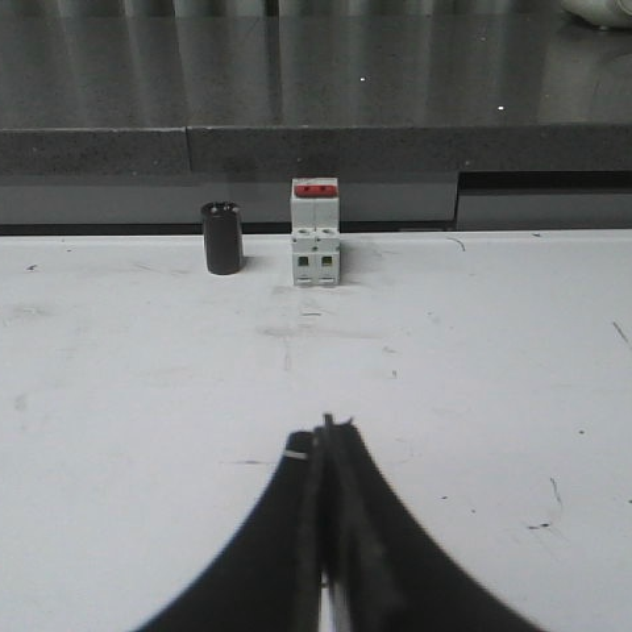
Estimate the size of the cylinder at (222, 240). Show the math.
Physical size ≈ 5.7 cm
Edges: (219, 201), (226, 275)
Size in the image = √((226 - 219)² + (275 - 201)²) = 74 px
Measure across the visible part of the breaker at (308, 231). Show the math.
Physical size ≈ 3.3 cm
Edges: (292, 231), (337, 231)
Size in the image = 337 - 292 = 45 px
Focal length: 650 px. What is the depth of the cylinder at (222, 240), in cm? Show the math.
Depth = focal length · physical size / size in the image = 650 · 5.7 / 74 = 50.1 cm
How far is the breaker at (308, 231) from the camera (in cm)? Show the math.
Depth = focal length · physical size / size in the image = 650 · 3.3 / 45 = 47.7 cm
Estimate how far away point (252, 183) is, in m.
0.558
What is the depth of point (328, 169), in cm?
54.0
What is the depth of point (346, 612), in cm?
6.4
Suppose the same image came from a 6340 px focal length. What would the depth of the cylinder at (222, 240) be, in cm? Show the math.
Depth = focal length · physical size / size in the image = 6340 · 5.7 / 74 = 488.4 cm
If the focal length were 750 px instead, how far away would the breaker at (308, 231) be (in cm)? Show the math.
Depth = focal length · physical size / size in the image = 750 · 3.3 / 45 = 55.0 cm
